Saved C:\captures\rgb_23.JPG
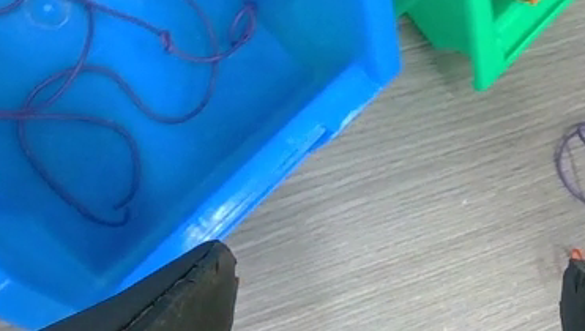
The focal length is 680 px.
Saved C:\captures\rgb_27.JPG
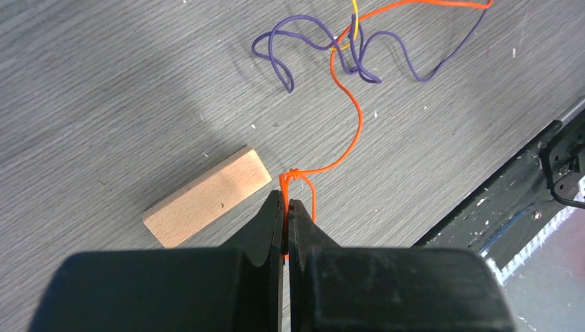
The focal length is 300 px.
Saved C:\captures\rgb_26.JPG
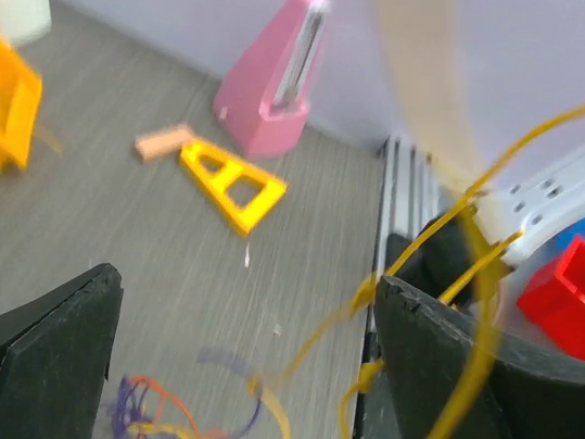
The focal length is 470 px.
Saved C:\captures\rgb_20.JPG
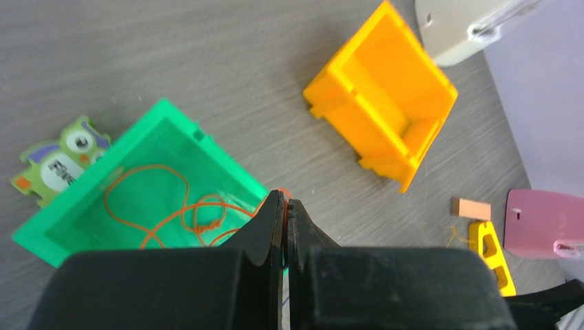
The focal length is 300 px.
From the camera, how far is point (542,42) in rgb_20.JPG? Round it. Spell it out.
forty-nine centimetres

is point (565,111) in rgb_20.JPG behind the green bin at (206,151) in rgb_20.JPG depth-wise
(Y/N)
Y

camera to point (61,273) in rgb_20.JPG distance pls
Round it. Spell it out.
three centimetres

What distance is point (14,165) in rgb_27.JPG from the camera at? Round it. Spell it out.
fifteen centimetres

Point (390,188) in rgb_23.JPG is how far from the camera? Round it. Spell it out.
thirty-two centimetres

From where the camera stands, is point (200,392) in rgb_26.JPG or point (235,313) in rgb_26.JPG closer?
point (200,392) in rgb_26.JPG

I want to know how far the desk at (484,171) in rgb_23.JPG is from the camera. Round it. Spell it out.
thirty-three centimetres

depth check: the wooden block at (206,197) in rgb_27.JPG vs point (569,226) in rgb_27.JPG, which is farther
point (569,226) in rgb_27.JPG

